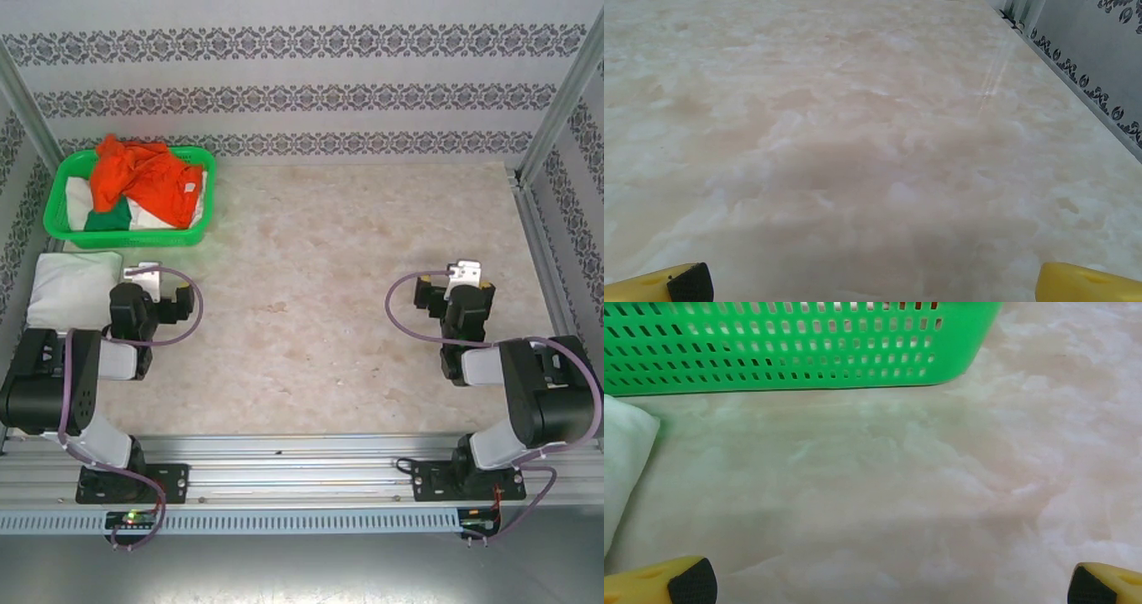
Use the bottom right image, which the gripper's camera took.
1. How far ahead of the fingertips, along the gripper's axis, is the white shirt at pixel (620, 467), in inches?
2.9 inches along the approach axis.
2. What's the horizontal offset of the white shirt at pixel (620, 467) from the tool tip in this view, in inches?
Close to 5.0 inches to the left.
